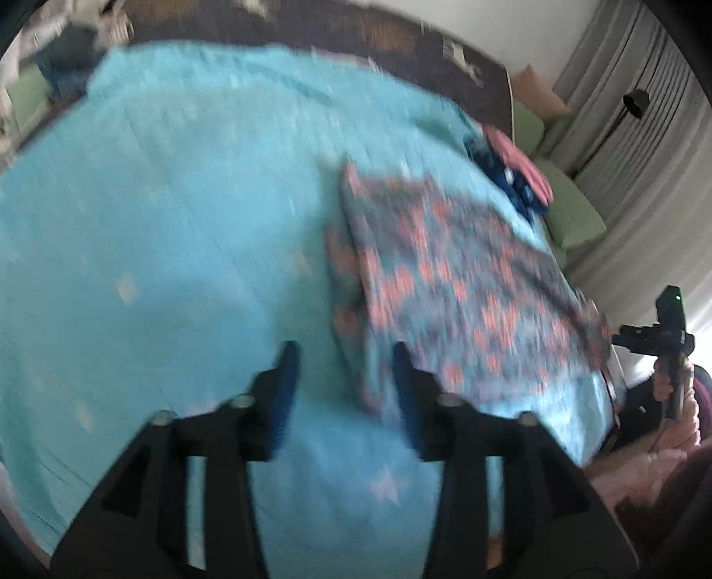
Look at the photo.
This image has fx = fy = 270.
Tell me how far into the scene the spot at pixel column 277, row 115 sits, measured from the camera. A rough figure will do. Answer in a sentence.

The camera sees the spot at pixel column 277, row 115 at a depth of 0.39 m.

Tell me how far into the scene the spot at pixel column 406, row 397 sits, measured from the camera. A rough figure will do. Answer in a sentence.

The camera sees the spot at pixel column 406, row 397 at a depth of 0.09 m.

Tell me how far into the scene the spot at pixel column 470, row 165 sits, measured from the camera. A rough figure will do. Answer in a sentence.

The camera sees the spot at pixel column 470, row 165 at a depth of 0.57 m.

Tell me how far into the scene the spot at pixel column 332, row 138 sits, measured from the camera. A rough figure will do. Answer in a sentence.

The camera sees the spot at pixel column 332, row 138 at a depth of 0.39 m.

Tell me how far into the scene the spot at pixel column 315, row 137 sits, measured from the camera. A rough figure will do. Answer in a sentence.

The camera sees the spot at pixel column 315, row 137 at a depth of 0.37 m.

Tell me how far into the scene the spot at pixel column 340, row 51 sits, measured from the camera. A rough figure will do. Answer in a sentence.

The camera sees the spot at pixel column 340, row 51 at a depth of 0.75 m.

